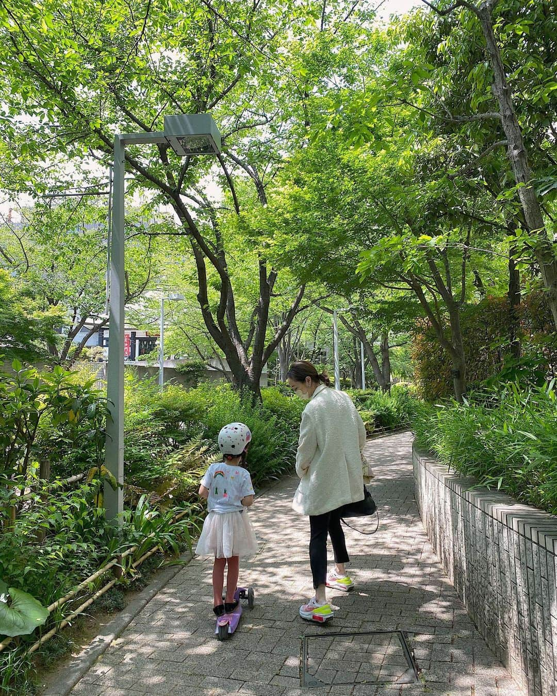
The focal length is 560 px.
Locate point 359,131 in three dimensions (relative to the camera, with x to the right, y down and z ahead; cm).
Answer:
(76, -203, 523)

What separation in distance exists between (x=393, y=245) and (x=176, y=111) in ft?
22.6

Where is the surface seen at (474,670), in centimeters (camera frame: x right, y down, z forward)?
(113, 186, 321)

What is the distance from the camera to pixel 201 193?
46.3 feet

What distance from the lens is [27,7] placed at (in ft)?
22.4

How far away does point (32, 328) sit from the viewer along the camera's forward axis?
1538 cm

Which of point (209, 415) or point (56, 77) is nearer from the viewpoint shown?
point (56, 77)

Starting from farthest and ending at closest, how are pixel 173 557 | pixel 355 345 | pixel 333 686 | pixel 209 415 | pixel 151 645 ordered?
1. pixel 355 345
2. pixel 209 415
3. pixel 173 557
4. pixel 151 645
5. pixel 333 686

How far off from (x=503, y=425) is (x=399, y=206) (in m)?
4.28

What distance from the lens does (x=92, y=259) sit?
13883 millimetres

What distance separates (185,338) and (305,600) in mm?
28417

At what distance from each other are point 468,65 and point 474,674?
5987mm

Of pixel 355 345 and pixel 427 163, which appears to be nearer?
pixel 427 163

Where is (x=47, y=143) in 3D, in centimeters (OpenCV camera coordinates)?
(-373, -331, 902)

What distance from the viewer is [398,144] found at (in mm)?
8055

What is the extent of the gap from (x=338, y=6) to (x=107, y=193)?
701 centimetres

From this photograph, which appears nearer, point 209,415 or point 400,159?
point 400,159

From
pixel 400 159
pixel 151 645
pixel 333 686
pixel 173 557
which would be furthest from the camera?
pixel 400 159

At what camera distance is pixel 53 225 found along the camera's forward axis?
1157 cm

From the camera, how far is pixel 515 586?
10.1ft

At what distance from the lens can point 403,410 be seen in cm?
2206

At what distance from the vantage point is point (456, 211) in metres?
7.51

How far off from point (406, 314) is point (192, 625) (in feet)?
28.8
